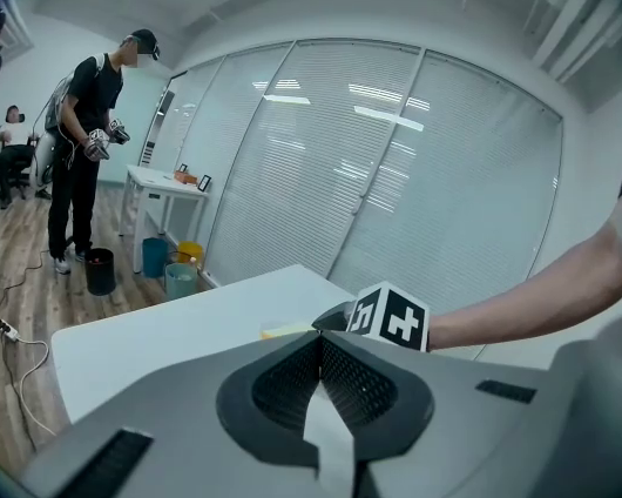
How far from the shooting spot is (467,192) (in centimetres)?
71.8

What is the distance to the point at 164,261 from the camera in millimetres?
1228

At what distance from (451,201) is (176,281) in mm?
1683

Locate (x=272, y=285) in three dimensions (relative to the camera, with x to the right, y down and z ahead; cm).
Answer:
(-12.6, 12.2, 57.3)

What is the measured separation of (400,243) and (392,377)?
94.6cm

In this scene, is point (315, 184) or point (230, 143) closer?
point (315, 184)

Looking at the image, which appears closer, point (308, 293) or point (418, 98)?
point (308, 293)

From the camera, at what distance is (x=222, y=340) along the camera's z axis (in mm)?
314

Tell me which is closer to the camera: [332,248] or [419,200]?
[419,200]

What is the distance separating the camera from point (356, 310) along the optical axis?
18.9 cm

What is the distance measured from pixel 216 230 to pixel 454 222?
1.71 metres

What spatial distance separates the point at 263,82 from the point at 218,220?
4.097 ft

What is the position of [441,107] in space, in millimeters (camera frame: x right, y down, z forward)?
(751, -814, 700)

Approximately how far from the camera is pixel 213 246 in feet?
4.81

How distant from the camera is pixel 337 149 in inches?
38.24

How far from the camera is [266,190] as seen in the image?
1.19m

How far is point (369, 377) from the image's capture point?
6.9cm

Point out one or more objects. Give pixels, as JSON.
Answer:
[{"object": "bread", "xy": [284, 332]}]
